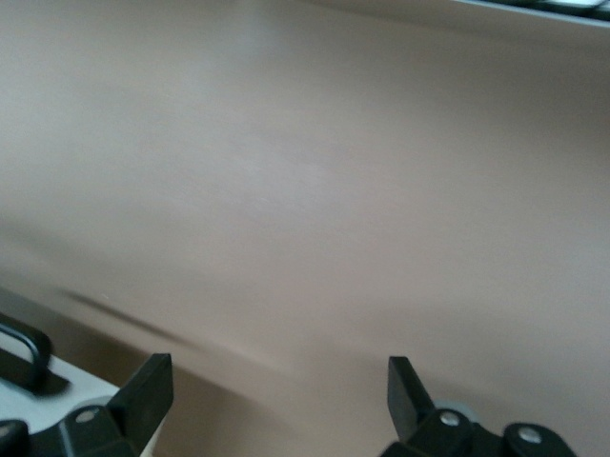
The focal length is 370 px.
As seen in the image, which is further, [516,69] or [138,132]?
[138,132]

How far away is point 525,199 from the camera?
13.40 inches

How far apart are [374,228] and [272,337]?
0.505 feet

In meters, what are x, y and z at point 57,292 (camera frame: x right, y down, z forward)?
(-0.299, 0.075, 0.438)

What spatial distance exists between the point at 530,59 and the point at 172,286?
0.428 metres

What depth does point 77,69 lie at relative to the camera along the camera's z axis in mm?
444

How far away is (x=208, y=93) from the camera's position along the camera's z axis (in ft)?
1.339

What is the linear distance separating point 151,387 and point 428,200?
298 mm

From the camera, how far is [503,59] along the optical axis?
1.142 ft

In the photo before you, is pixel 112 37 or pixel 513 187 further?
pixel 112 37

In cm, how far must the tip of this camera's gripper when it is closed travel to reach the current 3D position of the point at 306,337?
21.9

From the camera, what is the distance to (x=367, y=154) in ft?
1.217

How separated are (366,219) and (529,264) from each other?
155 millimetres

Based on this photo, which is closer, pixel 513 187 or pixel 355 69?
pixel 513 187

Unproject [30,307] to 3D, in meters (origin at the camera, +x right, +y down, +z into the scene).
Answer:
(-0.337, 0.095, 0.445)

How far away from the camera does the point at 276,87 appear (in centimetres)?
39.3

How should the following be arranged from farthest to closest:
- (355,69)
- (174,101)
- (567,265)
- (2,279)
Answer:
(2,279) > (174,101) > (355,69) > (567,265)

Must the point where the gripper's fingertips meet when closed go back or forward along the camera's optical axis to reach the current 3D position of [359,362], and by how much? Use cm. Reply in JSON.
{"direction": "forward", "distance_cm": 20.1}

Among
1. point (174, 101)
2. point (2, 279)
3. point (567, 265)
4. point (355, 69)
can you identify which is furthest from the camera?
point (2, 279)

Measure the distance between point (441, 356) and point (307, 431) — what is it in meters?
0.155

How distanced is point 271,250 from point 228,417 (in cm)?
18.3

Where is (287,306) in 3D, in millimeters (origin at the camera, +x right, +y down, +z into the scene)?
(-21, 79, 382)

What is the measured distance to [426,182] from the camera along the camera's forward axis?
0.359 metres

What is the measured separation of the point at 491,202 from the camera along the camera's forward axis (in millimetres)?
346

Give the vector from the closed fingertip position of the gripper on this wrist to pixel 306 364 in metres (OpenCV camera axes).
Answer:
(0.010, 0.077, 0.212)

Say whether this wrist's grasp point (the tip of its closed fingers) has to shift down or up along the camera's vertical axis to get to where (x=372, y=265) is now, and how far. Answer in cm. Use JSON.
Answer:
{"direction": "up", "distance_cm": 2.5}

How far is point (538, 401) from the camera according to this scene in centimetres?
33.2
